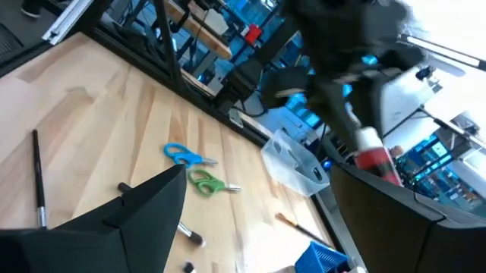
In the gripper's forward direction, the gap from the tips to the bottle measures 13.3 cm.
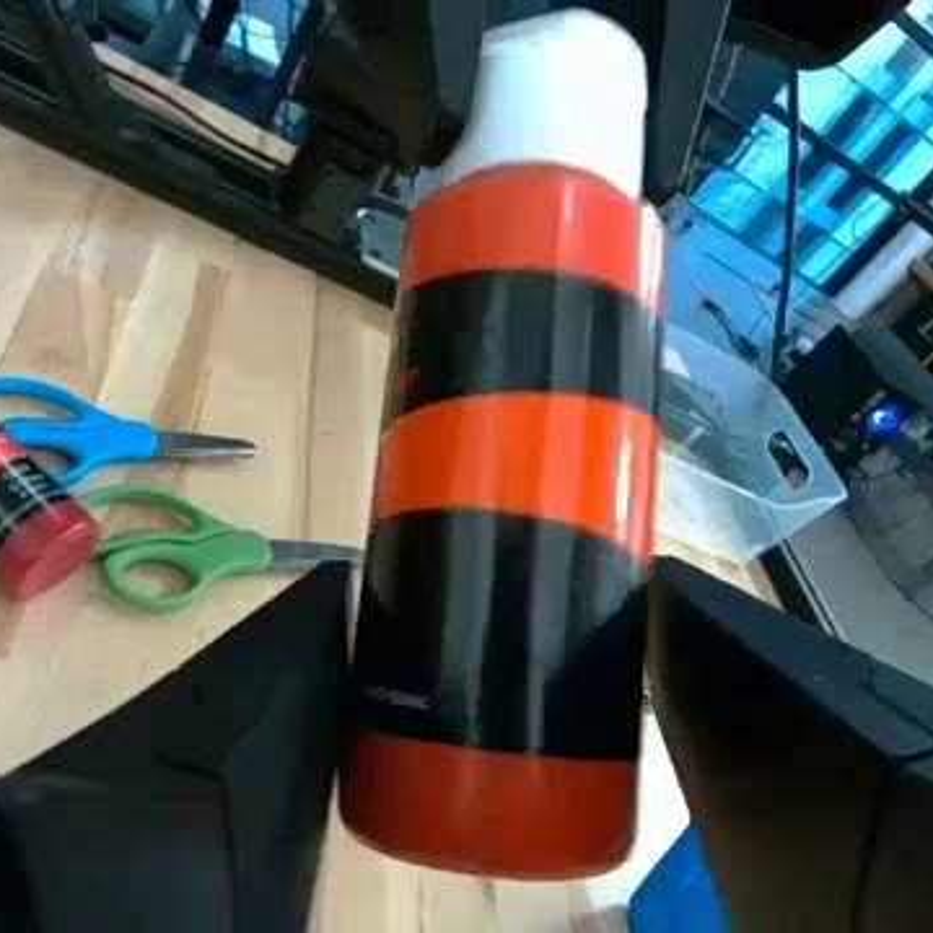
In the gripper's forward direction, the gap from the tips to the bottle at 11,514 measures 14.2 cm.
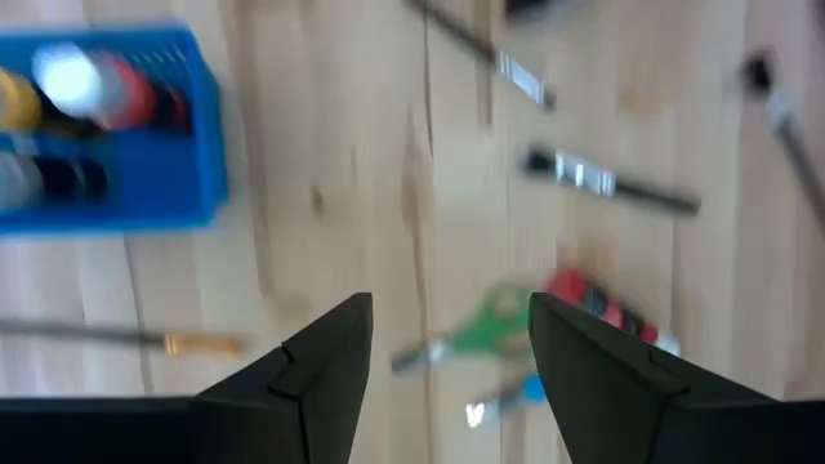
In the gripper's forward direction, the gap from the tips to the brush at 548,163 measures 19.4 cm.
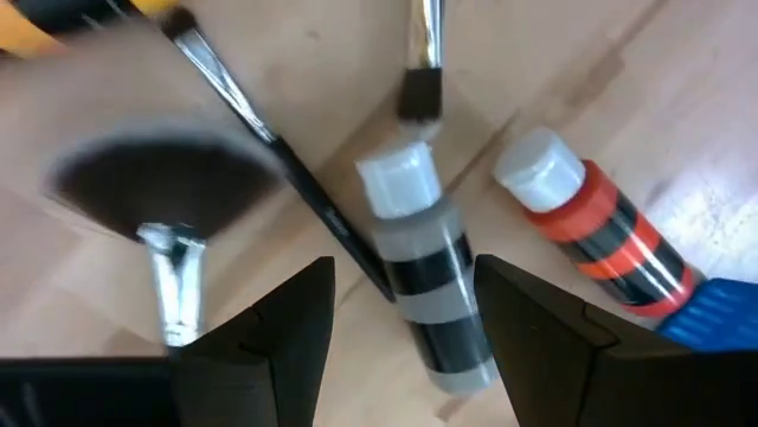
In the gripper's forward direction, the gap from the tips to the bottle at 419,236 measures 2.2 cm.
